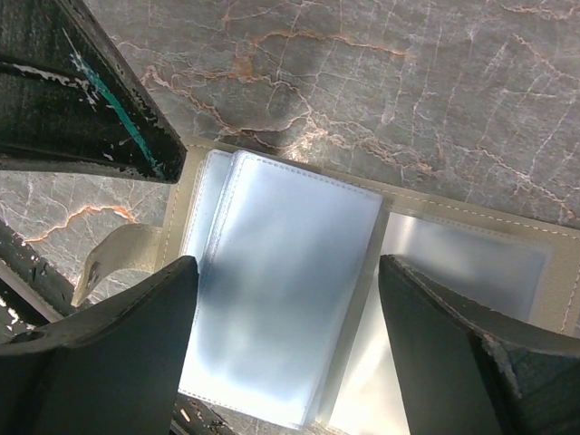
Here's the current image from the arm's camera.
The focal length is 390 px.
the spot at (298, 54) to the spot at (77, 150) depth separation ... 6 cm
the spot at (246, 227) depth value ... 15 cm
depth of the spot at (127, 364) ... 8 cm
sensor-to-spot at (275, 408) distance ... 15 cm
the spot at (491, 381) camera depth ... 7 cm
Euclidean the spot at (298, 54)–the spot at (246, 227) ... 8 cm
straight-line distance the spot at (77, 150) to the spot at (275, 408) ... 11 cm
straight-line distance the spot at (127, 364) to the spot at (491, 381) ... 7 cm
